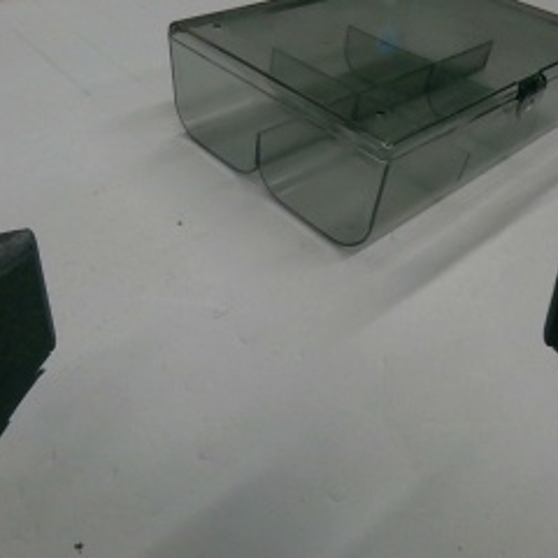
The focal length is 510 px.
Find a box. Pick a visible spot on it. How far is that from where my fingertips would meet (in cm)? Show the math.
Where the fingertips would meet: pixel (296, 257), depth: about 10.8 cm
Box: pixel (331, 122), depth: about 17.4 cm
Ahead = object depth - fingertip depth = 17.4 - 10.8 = 6.6 cm
Right of the fingertips: about 1.5 cm
Down from the fingertips: about -5.0 cm
Total distance = sqrt(ahead^2 + right^2 + down^2) = sqrt(6.6^2 + 1.5^2 + (-5.0)^2) = 8.4 cm
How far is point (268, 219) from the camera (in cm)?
20.7
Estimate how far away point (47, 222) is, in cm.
19.6
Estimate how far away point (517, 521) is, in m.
0.131
